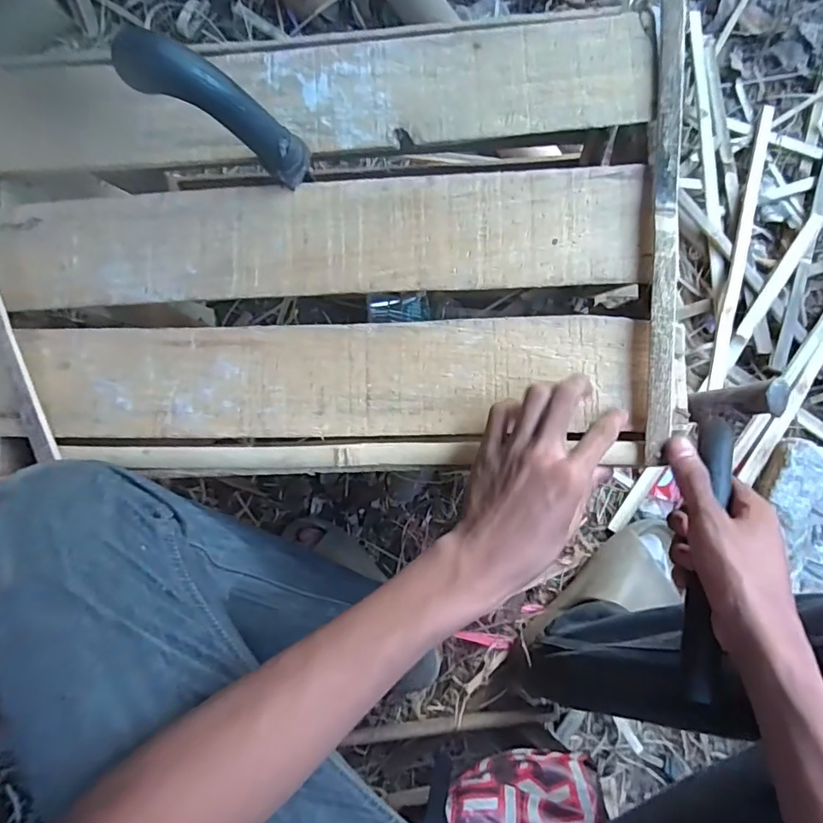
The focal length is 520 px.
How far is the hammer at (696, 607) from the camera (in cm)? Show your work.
Edge pixels: (760, 382), (683, 697)
True size across the line of sight ~ 23.4 cm
Size in pixels = sqrt((760 - 683)**2 + (697 - 382)**2) = 324 px
Distance = focal length * true size / size in pixels = 520 * 23.4 / 324 = 37.6 cm
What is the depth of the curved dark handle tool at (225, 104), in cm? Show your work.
Edge pixels: (114, 35), (310, 165)
True size across the line of sight ~ 16.8 cm
Size in pixels = sqrt((310 - 114)**2 + (165 - 35)**2) = 235 px
Distance = focal length * true size / size in pixels = 520 * 16.8 / 235 = 37.2 cm
